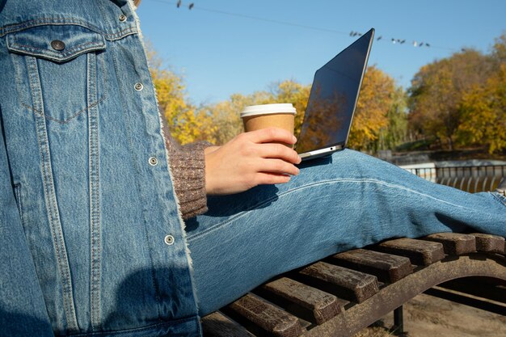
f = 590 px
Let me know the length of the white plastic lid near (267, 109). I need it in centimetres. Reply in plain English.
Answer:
It measures roughly 9 cm.
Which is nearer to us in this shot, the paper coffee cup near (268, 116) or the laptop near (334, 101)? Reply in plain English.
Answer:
Should be the paper coffee cup.
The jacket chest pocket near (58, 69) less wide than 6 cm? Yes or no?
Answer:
No.
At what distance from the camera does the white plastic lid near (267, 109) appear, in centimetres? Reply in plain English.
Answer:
Close to 94 cm.
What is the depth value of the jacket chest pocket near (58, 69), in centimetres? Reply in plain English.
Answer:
Roughly 84 cm.
